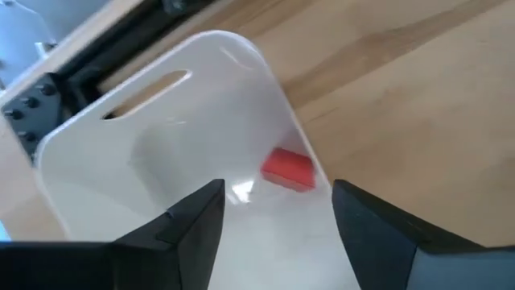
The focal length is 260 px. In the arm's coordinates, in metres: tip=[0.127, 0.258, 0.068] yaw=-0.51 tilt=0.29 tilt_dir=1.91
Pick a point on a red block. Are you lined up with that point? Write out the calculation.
Red block: at (287, 168)
Going straight down, the gripper lands at: (297, 159)
Offset right in the image ≈ -0.005 m
Offset up in the image ≈ -0.005 m
Image right, in the arm's axes = (cos(yaw), sin(yaw)) = (cos(-0.51), sin(-0.51)) = (0.873, -0.488)
Image up, in the arm's axes = (-sin(yaw), cos(yaw)) = (0.488, 0.873)
Move = offset right × image right + offset up × image up = -0.005 × (0.873, -0.488) + (-0.005) × (0.488, 0.873) = (-0.007, -0.002) m
Target = tip + move = (0.127, 0.258) + (-0.007, -0.002) = (0.120, 0.256) m
Distance to move = √((-0.007)² + (-0.002)²) = 0.007 m
Lined up (within 0.02 m)? 0.007 < 0.02, so yes
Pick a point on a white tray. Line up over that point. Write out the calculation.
White tray: at (145, 145)
Going straight down, the gripper lands at: (297, 159)
Offset right in the image ≈ -0.126 m
Offset up in the image ≈ 0.004 m
Image right, in the arm's axes = (cos(yaw), sin(yaw)) = (cos(-0.51), sin(-0.51)) = (0.873, -0.488)
Image up, in the arm's axes = (-sin(yaw), cos(yaw)) = (0.488, 0.873)
Move = offset right × image right + offset up × image up = -0.126 × (0.873, -0.488) + 0.004 × (0.488, 0.873) = (-0.108, 0.065) m
Target = tip + move = (0.127, 0.258) + (-0.108, 0.065) = (0.019, 0.323) m
Distance to move = √((-0.108)² + 0.065²) = 0.126 m
Lined up to begin with (within 0.02 m)? 0.126 ≥ 0.02, so no
